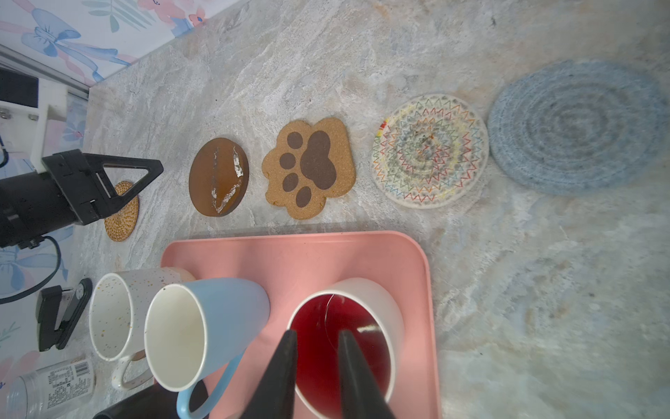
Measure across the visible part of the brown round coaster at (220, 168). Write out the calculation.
Real span ≈ 11.0 cm
Opposite edges: (212, 216), (225, 138)
Apparent span = sqrt((225 - 212)^2 + (216 - 138)^2) = 79 px
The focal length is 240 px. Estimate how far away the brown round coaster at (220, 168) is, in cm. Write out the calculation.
Distance = focal length * real span / apparent span = 240 * 11.0 / 79 = 33.4 cm
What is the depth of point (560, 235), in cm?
18.8
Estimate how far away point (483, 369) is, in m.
0.20
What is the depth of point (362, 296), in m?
0.17
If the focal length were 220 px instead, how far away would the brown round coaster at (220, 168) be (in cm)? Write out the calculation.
Distance = focal length * real span / apparent span = 220 * 11.0 / 79 = 30.6 cm
